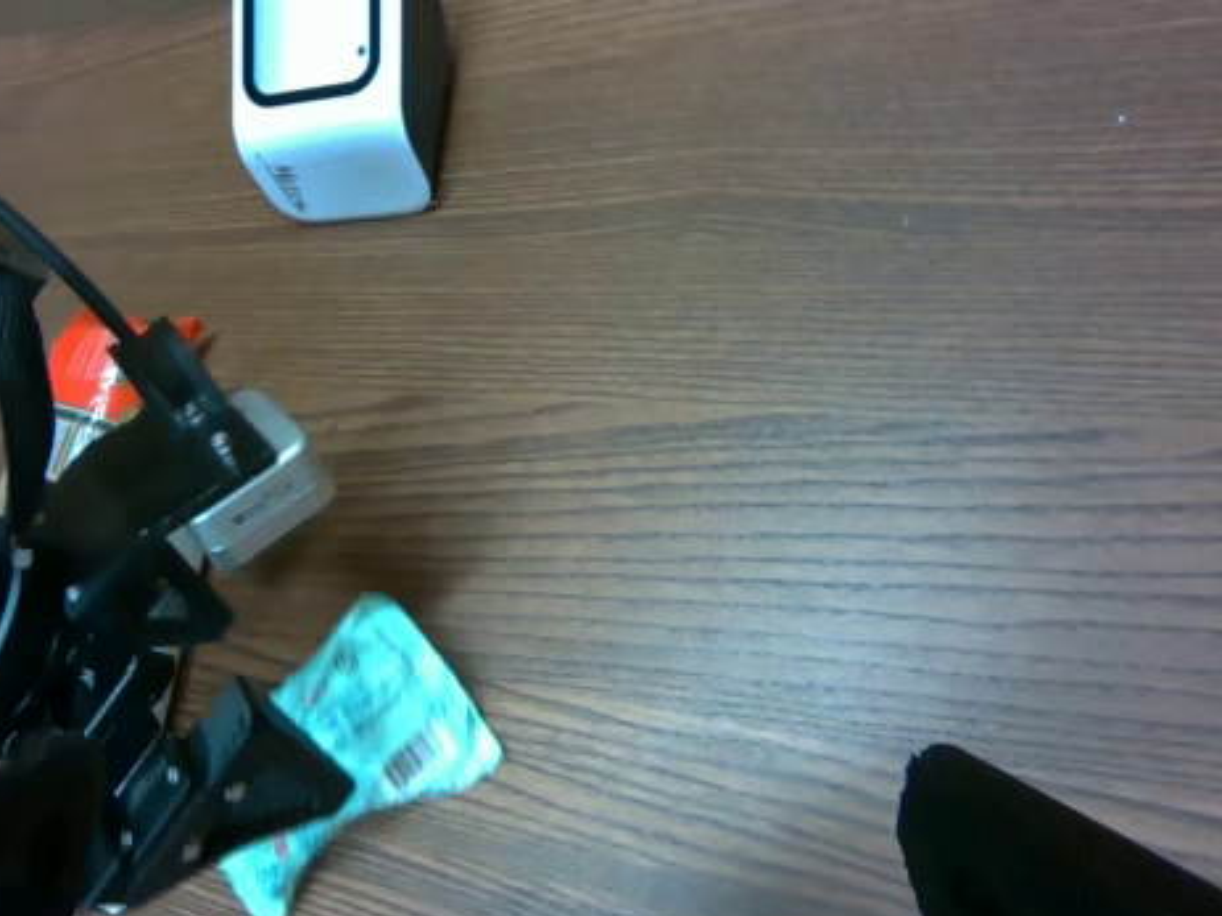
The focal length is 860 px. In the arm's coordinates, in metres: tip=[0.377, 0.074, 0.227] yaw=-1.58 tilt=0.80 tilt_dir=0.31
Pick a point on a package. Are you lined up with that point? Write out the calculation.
Package: at (376, 698)
Spot straight below the gripper: (700, 765)
Offset right in the picture ≈ -0.122 m
Offset up in the picture ≈ 0.024 m
Picture right, in the arm's axes = (cos(yaw), sin(yaw)) = (cos(-1.58), sin(-1.58)) = (-0.009, -1.000)
Picture up, in the arm's axes = (-sin(yaw), cos(yaw)) = (1.000, -0.009)
Move = offset right * picture right + offset up * picture up = -0.122 * (-0.009, -1.000) + 0.024 * (1.000, -0.009) = (0.025, 0.122) m
New position = tip + move = (0.377, 0.074) + (0.025, 0.122) = (0.402, 0.196) m
Distance to move = sqrt(0.025^2 + 0.122^2) = 0.125 m
Lined up (within 0.02 m)? 0.125 >= 0.02, so no
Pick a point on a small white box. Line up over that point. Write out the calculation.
Small white box: at (339, 64)
Spot straight below the gripper: (700, 765)
Offset right in the picture ≈ -0.134 m
Offset up in the picture ≈ 0.296 m
Picture right, in the arm's axes = (cos(yaw), sin(yaw)) = (cos(-1.58), sin(-1.58)) = (-0.009, -1.000)
Picture up, in the arm's axes = (-sin(yaw), cos(yaw)) = (1.000, -0.009)
Move = offset right * picture right + offset up * picture up = -0.134 * (-0.009, -1.000) + 0.296 * (1.000, -0.009) = (0.297, 0.131) m
New position = tip + move = (0.377, 0.074) + (0.297, 0.131) = (0.674, 0.205) m
Distance to move = sqrt(0.297^2 + 0.131^2) = 0.325 m
Lined up already (within 0.02 m)? 0.325 >= 0.02, so no
